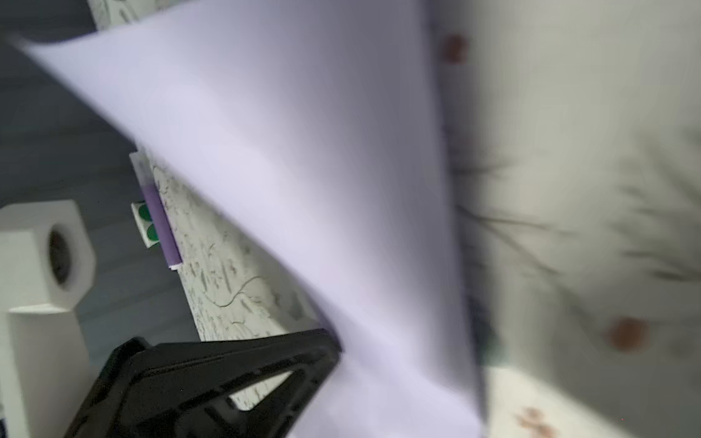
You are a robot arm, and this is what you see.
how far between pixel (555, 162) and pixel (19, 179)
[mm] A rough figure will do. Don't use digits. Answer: six hundred forty-four millimetres
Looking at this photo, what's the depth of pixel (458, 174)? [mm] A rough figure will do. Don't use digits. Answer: ninety-four millimetres
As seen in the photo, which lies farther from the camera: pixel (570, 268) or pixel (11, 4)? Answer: pixel (11, 4)
